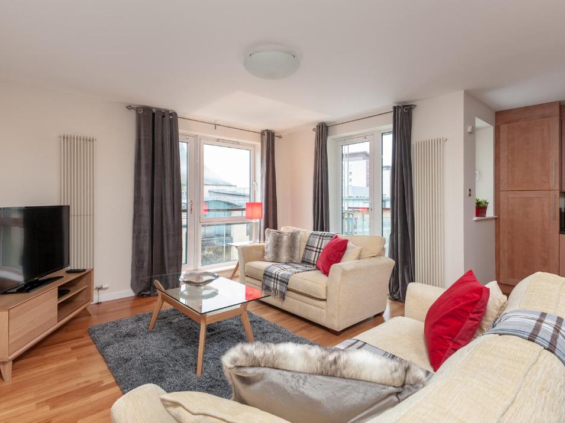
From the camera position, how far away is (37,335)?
2497 mm

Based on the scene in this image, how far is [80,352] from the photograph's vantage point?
2.57 meters

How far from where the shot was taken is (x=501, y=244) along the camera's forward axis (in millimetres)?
4142

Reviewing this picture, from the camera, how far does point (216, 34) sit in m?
2.32

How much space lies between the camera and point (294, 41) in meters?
2.42

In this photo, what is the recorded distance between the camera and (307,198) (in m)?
5.29

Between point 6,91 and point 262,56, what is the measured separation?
9.06ft

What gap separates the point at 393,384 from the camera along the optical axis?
2.19 feet

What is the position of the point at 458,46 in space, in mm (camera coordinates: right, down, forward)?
(1413, -1319, 2465)

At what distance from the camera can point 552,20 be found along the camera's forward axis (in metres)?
2.10

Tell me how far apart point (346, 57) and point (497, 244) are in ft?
10.9

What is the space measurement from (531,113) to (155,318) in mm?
4990

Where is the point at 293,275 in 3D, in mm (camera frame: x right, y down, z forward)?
(119, 664, 3252)

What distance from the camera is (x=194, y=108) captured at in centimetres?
423

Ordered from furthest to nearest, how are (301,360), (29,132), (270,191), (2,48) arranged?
(270,191) > (29,132) > (2,48) > (301,360)

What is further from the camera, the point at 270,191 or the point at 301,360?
the point at 270,191

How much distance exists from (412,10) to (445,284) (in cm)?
288

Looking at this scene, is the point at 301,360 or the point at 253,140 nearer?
the point at 301,360

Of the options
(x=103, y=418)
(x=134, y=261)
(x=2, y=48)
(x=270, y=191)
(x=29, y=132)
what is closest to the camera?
(x=103, y=418)

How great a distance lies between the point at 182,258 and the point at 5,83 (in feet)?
8.98

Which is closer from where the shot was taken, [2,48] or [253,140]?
[2,48]

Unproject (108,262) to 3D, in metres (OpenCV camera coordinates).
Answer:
(-2.16, 0.63, 3.92)

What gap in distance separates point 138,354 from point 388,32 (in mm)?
3092
